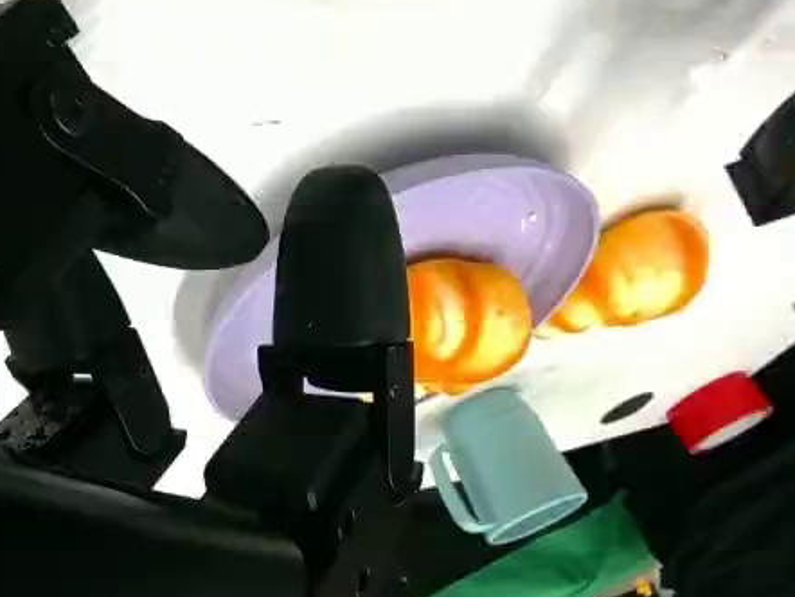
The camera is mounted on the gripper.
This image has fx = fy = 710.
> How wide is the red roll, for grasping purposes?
~6.2 cm
